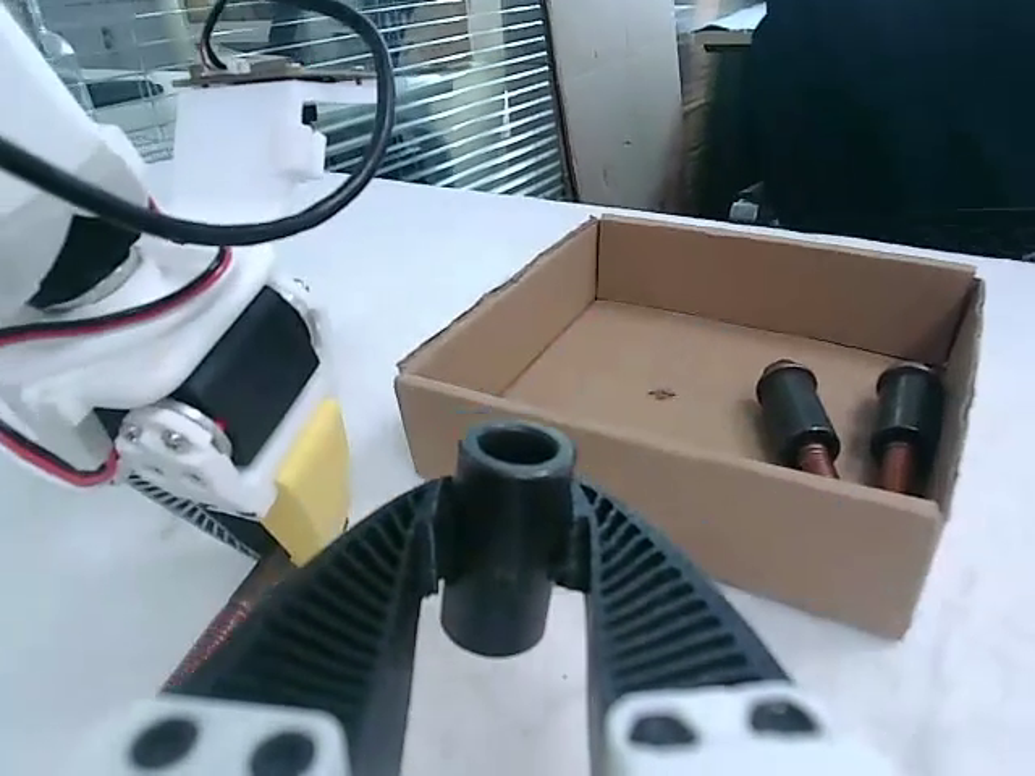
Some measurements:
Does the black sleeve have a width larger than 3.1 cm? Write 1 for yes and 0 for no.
0
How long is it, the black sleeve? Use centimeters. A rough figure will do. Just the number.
4
